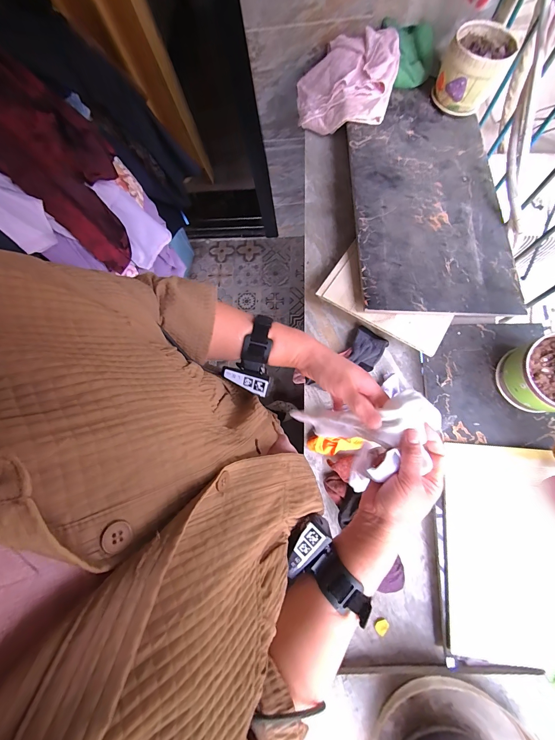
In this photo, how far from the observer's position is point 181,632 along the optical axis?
153mm

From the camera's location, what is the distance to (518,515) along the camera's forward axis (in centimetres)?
52.6

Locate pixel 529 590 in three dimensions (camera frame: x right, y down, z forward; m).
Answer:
(0.431, 0.378, 0.502)

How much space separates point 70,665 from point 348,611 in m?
0.278

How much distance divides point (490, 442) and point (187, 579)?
1.906ft

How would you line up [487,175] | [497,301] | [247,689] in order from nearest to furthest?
[247,689] < [497,301] < [487,175]

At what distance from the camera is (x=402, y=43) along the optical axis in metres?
0.746

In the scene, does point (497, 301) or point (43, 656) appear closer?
point (43, 656)

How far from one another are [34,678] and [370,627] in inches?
23.68

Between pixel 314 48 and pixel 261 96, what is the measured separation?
188mm

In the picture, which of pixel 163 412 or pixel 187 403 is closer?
pixel 163 412

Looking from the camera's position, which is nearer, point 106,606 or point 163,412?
point 106,606

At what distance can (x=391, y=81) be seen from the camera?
72.2cm

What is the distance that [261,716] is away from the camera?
0.801 ft

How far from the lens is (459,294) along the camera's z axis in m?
0.593

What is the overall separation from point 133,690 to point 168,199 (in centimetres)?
117.9

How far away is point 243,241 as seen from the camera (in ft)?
5.062

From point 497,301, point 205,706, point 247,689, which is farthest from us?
point 497,301

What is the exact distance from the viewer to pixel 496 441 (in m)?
0.544

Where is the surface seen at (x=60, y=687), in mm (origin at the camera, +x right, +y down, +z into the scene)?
(-80, 117, 108)

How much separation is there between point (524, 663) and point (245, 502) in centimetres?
60.8

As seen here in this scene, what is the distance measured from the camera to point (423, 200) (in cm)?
66.0

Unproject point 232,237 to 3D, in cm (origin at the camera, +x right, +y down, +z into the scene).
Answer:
(-23.6, -70.0, 154.7)
